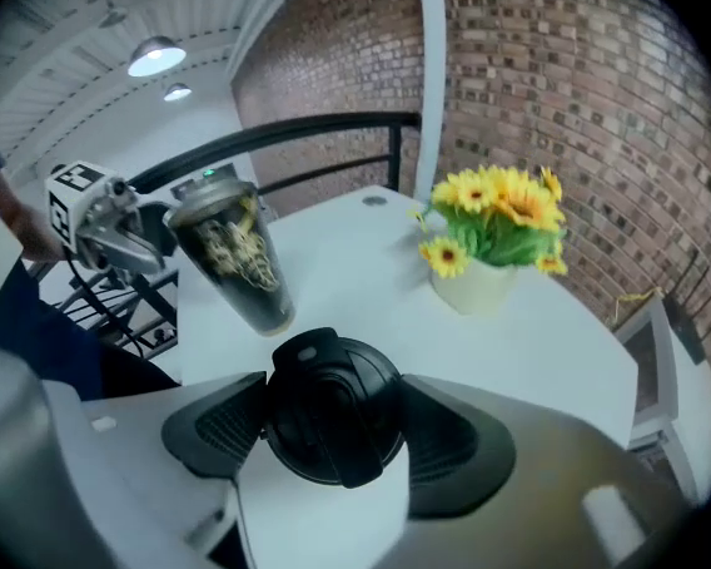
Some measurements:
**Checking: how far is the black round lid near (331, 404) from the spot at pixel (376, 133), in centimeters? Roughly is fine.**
Around 148 centimeters, point to point.

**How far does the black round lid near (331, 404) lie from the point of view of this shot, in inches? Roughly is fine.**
About 4 inches from the camera.

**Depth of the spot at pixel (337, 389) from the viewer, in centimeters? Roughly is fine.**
About 10 centimeters.

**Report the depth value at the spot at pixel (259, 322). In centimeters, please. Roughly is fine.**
It's roughly 21 centimeters from the lens.

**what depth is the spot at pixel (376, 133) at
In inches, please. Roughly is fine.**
The depth is 42 inches.

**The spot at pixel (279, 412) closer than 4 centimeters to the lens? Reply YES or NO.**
NO

